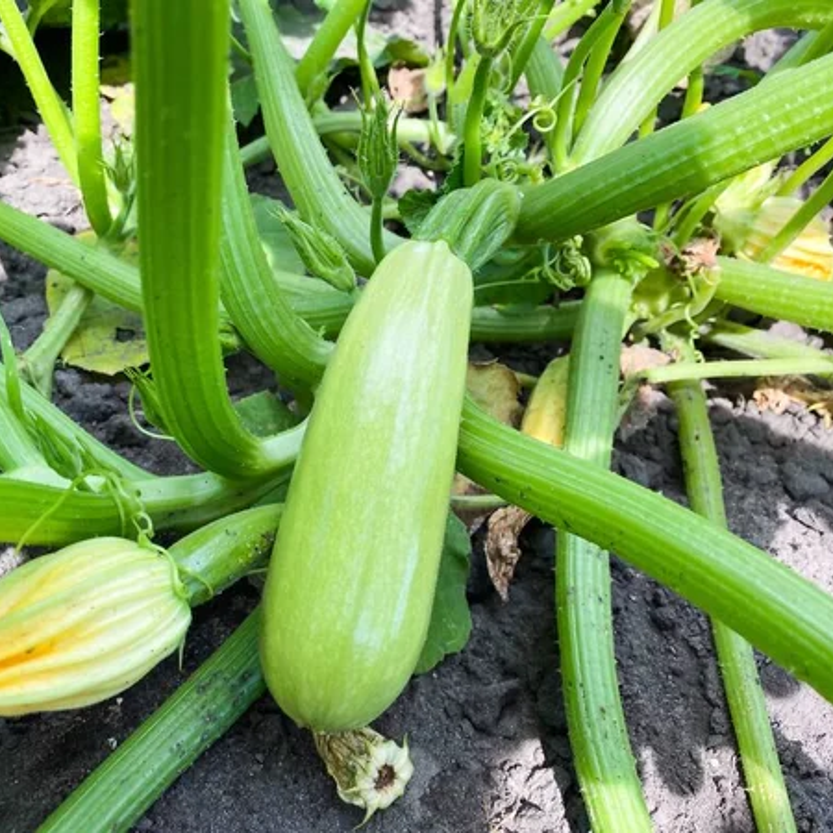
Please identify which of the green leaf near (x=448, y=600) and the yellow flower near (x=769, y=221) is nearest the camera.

The green leaf

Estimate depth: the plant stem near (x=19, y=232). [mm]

~749 mm

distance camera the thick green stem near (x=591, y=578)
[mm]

~661 mm

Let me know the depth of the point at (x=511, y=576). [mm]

~714 mm

